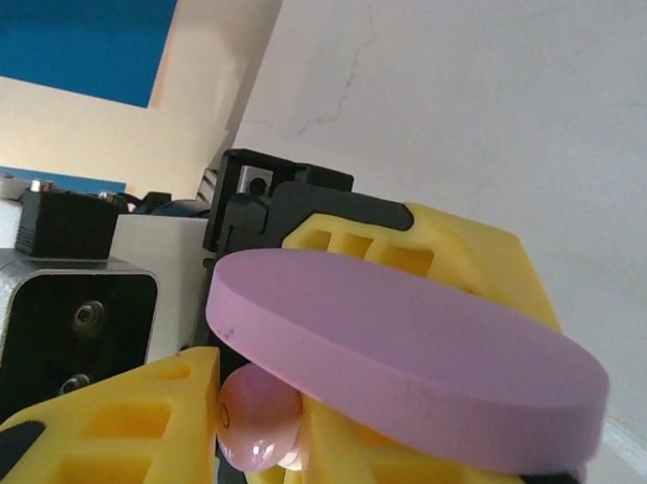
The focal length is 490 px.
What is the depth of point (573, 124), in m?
0.343
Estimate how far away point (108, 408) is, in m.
0.070
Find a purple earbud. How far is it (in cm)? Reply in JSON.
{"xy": [258, 433], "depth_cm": 8.6}
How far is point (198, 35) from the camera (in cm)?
70.8
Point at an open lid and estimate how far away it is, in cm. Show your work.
Location: (419, 345)
Edges: (211, 287), (602, 429)
Span in the image = √((602 - 211)² + (429 - 287)²) = 416 px
Real span ≈ 5.5 cm
Depth = focal length × real span / span in the image = 490 × 5.5 / 416 = 6.5 cm
